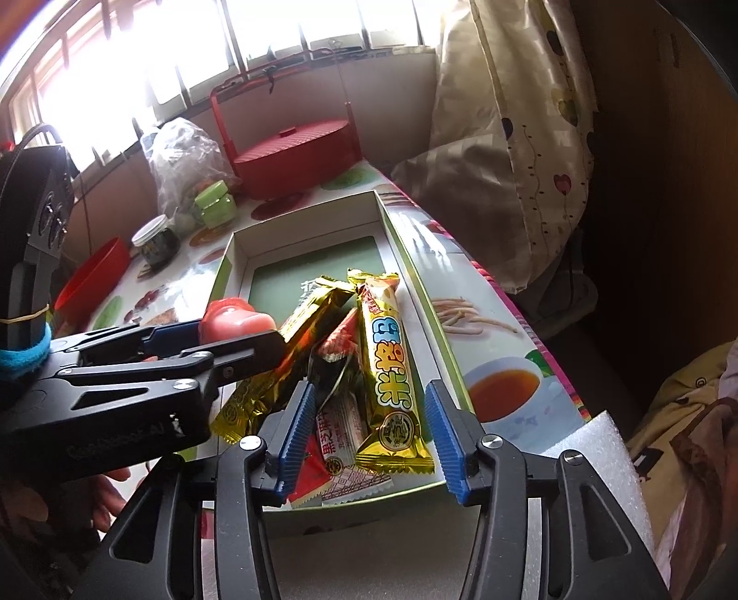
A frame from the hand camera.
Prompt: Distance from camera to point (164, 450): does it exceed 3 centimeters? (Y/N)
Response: Y

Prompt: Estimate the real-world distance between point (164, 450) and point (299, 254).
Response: roughly 22.1 centimeters

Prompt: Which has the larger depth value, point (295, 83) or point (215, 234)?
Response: point (295, 83)

